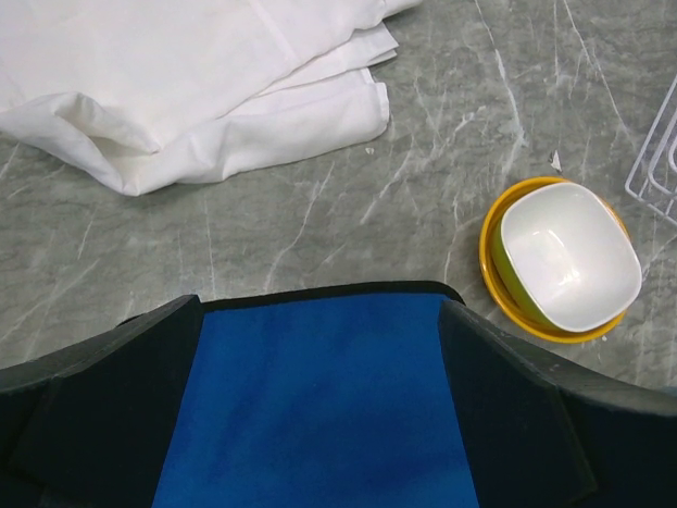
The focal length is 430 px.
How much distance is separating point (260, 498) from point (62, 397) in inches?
10.23

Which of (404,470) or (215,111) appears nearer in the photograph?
(404,470)

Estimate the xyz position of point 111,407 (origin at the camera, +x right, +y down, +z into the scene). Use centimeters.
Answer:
(-4.9, 3.3, 9.1)

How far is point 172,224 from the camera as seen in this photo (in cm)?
32.9

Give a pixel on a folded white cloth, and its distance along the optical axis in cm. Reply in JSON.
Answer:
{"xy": [197, 82], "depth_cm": 34.2}

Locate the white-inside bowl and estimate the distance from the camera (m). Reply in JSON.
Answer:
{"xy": [568, 258], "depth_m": 0.344}

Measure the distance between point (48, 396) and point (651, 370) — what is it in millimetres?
436

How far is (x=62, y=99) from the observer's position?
262 millimetres

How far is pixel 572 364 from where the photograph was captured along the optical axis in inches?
3.50

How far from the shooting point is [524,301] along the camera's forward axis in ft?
0.957

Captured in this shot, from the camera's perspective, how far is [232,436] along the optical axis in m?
0.296

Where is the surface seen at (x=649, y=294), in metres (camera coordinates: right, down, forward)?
(0.277, 0.036, 0.377)

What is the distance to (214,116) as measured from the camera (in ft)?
1.118

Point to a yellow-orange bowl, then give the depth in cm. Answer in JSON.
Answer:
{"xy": [497, 281], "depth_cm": 30.7}

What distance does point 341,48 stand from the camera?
368 mm

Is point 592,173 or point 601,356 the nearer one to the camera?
point 601,356

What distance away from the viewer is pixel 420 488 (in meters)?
0.308

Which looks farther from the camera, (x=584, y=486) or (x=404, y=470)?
(x=404, y=470)

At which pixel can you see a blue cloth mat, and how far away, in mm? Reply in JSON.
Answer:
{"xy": [316, 419], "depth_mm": 308}

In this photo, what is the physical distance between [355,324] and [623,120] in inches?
13.29

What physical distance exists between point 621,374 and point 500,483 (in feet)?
1.103
